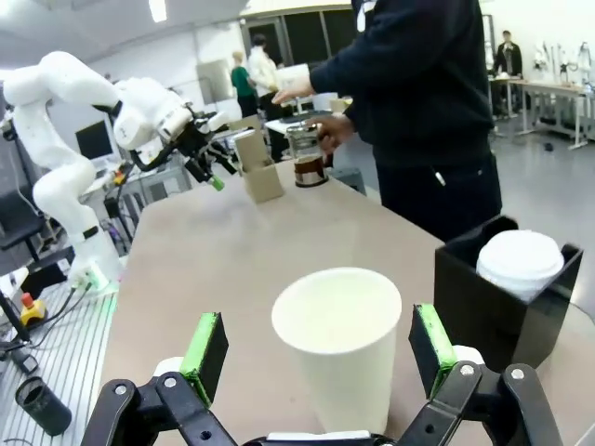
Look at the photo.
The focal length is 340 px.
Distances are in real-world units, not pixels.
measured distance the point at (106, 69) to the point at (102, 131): 12.3 ft
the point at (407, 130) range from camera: 2.1 ft
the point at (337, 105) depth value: 6.9 ft
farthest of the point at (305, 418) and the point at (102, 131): the point at (102, 131)
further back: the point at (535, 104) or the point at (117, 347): the point at (535, 104)
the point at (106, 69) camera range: 17.2 ft
